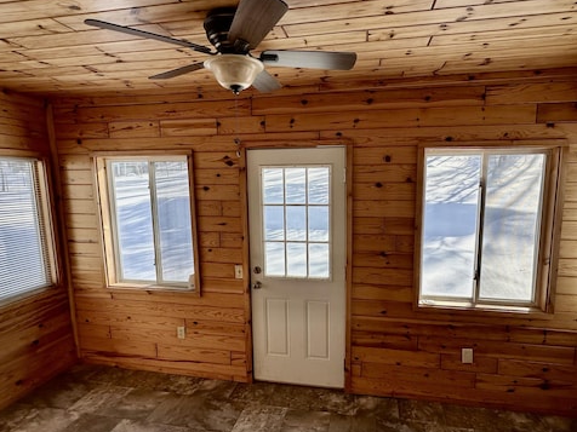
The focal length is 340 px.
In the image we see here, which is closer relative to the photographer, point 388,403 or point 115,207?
point 388,403

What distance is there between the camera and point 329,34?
1.70 metres

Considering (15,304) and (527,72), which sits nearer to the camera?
(527,72)

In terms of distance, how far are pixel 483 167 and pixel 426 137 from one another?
472 millimetres

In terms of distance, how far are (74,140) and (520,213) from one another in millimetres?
3706

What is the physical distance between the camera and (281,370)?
2.89 meters

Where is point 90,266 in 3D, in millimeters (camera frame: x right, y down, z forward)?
(-1817, 477, 3249)

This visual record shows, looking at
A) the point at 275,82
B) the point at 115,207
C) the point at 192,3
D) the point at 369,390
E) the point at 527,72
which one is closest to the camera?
the point at 192,3

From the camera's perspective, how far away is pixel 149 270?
3197 millimetres

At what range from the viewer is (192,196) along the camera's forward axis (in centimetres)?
290

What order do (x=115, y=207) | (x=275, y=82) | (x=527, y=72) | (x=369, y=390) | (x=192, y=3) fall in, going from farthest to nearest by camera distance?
(x=115, y=207)
(x=369, y=390)
(x=527, y=72)
(x=275, y=82)
(x=192, y=3)

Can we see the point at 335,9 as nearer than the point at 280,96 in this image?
Yes

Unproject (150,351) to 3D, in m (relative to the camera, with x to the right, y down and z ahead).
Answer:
(-1.25, 1.26, 3.18)

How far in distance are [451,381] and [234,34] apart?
108 inches

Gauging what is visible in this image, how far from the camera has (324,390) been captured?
9.14ft

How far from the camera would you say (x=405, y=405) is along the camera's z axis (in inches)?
99.7

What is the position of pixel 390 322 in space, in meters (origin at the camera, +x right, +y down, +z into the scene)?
(0.81, 0.84, 2.59)

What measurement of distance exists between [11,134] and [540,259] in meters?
4.15

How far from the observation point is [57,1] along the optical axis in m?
1.45

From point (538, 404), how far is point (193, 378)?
2.81 meters

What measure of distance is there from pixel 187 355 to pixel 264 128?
6.93 ft

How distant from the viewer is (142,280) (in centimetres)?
323

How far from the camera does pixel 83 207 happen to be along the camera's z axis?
3.20 m
